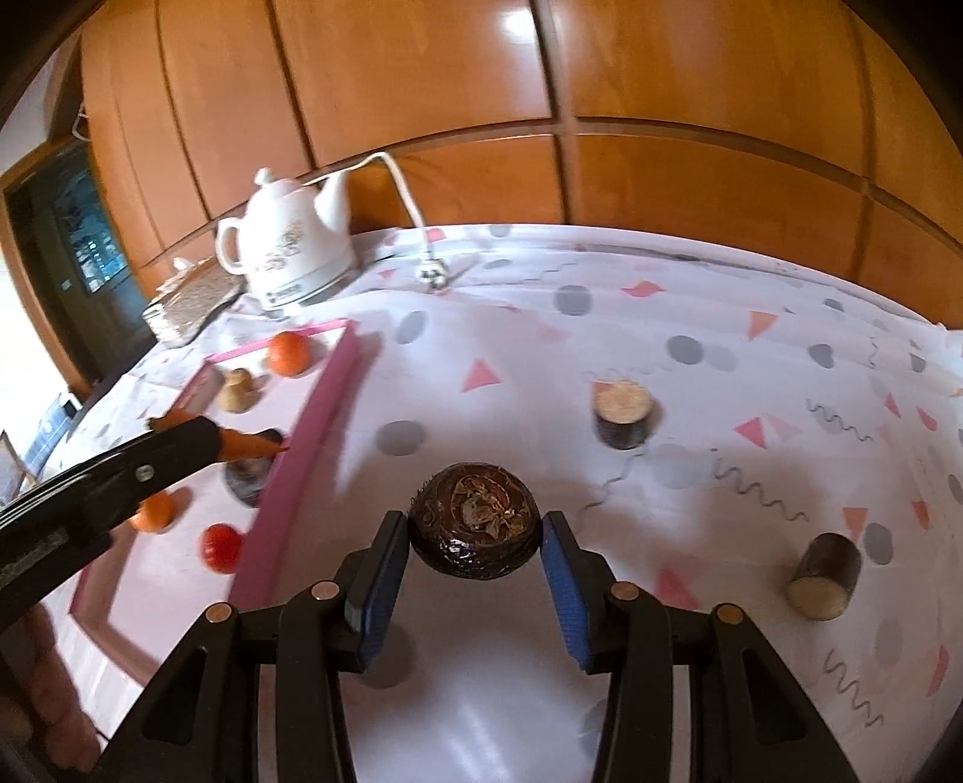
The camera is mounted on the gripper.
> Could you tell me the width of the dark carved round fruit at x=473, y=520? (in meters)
0.042 m wide.
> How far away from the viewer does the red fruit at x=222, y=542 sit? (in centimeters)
About 15.6 cm.
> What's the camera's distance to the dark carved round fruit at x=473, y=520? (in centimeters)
The depth is 11.1 cm.
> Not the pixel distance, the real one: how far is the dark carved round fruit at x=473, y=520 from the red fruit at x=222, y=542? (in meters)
Just about 0.144 m.
